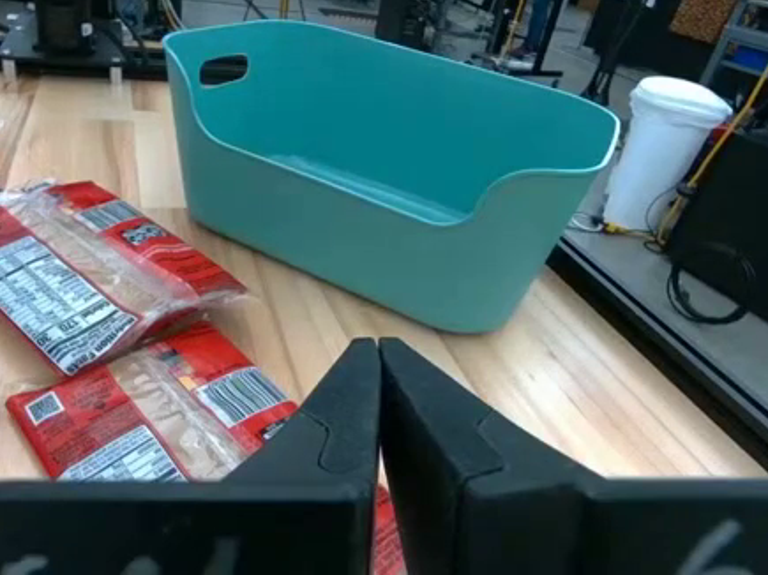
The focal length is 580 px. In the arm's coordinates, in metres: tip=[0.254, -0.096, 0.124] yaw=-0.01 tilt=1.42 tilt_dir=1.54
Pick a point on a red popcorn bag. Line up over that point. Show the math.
Red popcorn bag: pixel (87, 274)
Going straight down, the gripper lands: below the picture
Error right in the picture ≈ -0.119 m
Error up in the picture ≈ 0.168 m
Picture right, in the arm's axes = (cos(yaw), sin(yaw)) = (cos(-0.01), sin(-0.01)) = (1.000, -0.010)
Picture up, in the arm's axes = (-sin(yaw), cos(yaw)) = (0.010, 1.000)
Move = error right × picture right + error up × picture up = -0.119 × (1.000, -0.010) + 0.168 × (0.010, 1.000) = (-0.117, 0.169) m
New position = tip + move = (0.254, -0.096) + (-0.117, 0.169) = (0.137, 0.073) m
Distance to move = √((-0.117)² + 0.169²) = 0.206 m
Already lined up (within 0.02 m)? 0.206 ≥ 0.02, so no
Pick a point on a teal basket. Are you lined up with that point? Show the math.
Teal basket: pixel (392, 166)
Going straight down, the gripper lands: below the picture
Error right in the picture ≈ 0.060 m
Error up in the picture ≈ 0.379 m
Picture right, in the arm's axes = (cos(yaw), sin(yaw)) = (cos(-0.01), sin(-0.01)) = (1.000, -0.010)
Picture up, in the arm's axes = (-sin(yaw), cos(yaw)) = (0.010, 1.000)
Move = error right × picture right + error up × picture up = 0.060 × (1.000, -0.010) + 0.379 × (0.010, 1.000) = (0.064, 0.378) m
New position = tip + move = (0.254, -0.096) + (0.064, 0.378) = (0.318, 0.282) m
Distance to move = √(0.064² + 0.378²) = 0.383 m
Lined up (within 0.02 m)? 0.383 ≥ 0.02, so no
